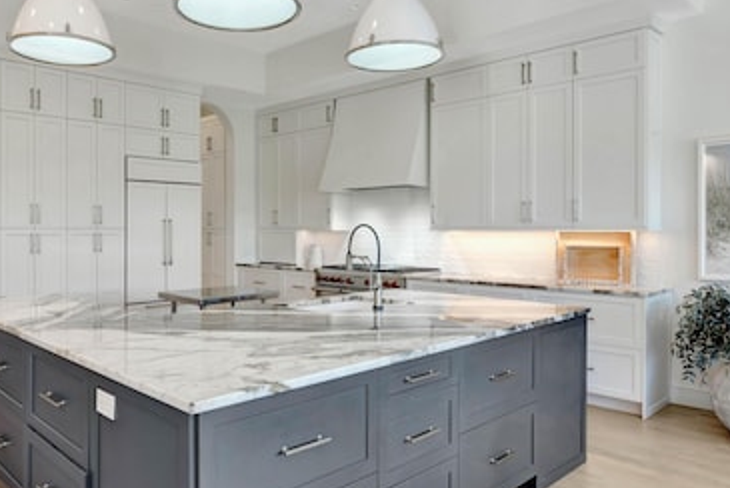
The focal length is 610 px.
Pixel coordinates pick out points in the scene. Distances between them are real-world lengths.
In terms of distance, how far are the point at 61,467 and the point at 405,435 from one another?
1.23 m

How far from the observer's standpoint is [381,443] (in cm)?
209

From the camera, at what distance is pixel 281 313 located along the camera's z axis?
9.49ft

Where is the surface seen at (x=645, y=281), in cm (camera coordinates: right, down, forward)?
(205, 27, 492)

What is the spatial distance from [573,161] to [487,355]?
2724mm

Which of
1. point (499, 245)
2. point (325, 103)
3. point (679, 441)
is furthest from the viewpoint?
point (325, 103)

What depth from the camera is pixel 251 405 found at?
1643 mm

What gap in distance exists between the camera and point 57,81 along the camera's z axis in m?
5.11

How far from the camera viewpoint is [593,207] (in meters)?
4.85

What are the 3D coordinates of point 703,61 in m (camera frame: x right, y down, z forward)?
(2.33, -1.29, 4.67)

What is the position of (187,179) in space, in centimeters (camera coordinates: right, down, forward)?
(-189, -68, 621)

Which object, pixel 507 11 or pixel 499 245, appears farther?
pixel 499 245

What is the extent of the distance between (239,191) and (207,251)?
1.01 meters

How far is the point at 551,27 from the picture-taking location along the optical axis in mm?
4636

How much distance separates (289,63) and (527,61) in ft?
8.21

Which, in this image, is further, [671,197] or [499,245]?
[499,245]

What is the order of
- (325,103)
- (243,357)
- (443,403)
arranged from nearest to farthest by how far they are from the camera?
1. (243,357)
2. (443,403)
3. (325,103)

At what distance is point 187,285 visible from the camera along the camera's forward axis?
6.31 metres

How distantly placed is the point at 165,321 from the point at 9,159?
328 cm

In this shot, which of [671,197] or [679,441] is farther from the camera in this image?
[671,197]

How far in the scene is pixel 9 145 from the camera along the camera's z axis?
15.7 feet

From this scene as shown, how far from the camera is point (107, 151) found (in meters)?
5.50

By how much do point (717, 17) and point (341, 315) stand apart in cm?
361
